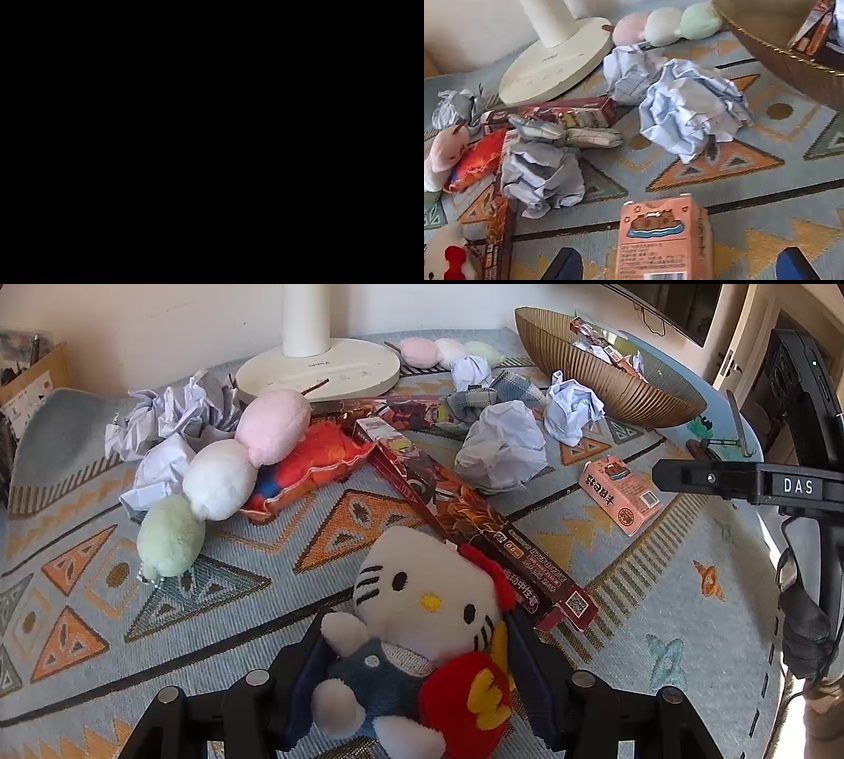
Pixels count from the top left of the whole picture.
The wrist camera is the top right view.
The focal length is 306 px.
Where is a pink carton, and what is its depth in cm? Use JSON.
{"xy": [665, 256], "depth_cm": 13.8}
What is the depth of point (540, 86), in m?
0.28
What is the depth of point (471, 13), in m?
0.34
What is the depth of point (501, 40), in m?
0.39
